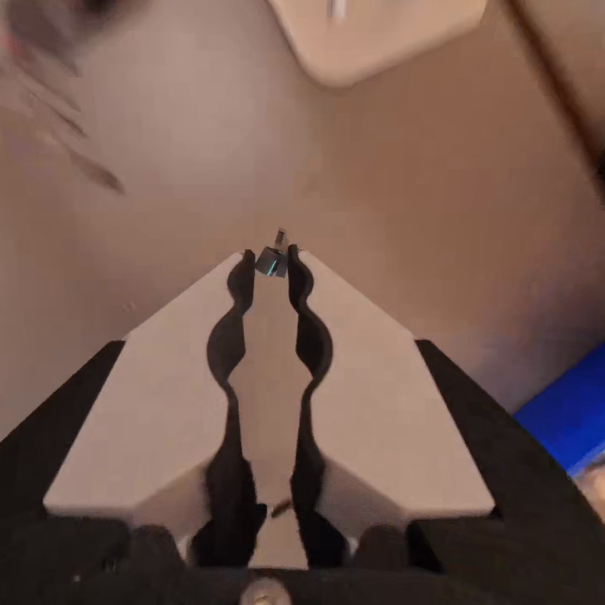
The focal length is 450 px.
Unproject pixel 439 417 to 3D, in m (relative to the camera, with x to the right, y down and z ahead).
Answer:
(0.023, 0.020, 0.080)

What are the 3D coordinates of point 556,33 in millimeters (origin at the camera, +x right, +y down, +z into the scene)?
(206, -222, 383)

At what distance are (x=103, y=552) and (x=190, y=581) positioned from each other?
14mm

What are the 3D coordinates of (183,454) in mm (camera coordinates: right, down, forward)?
(-19, 24, 70)

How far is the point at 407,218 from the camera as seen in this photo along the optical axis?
346 millimetres

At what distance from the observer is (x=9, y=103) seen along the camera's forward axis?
29.0 centimetres

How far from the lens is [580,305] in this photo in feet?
1.216

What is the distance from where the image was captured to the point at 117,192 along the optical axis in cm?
30.2

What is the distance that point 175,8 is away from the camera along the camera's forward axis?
31.8 centimetres

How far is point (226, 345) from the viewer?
9.9 centimetres

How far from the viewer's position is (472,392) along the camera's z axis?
0.085m

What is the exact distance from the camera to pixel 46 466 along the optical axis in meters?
0.066

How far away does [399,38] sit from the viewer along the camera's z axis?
349 millimetres
